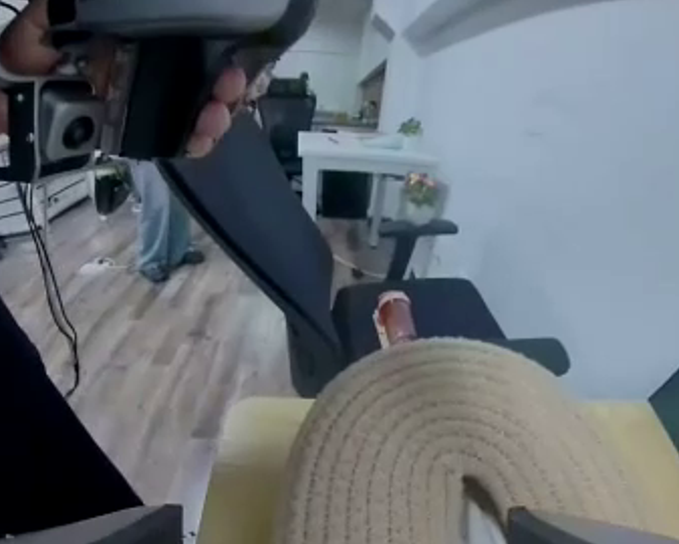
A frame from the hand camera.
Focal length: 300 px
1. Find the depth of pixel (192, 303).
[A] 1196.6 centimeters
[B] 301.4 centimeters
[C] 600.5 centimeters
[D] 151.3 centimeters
D
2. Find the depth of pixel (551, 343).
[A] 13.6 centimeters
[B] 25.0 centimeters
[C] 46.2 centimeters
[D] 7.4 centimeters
C
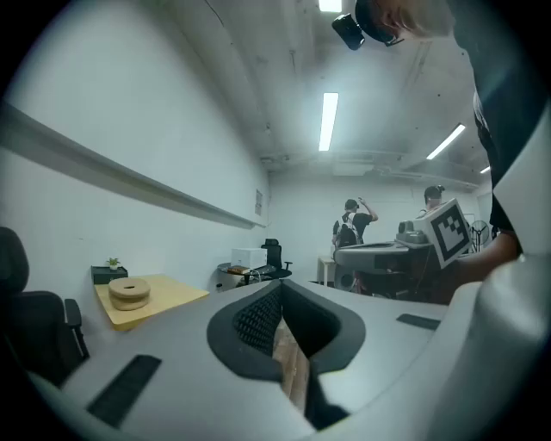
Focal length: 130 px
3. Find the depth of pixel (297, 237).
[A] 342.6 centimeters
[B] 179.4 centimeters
A
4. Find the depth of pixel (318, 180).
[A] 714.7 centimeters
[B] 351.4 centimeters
B
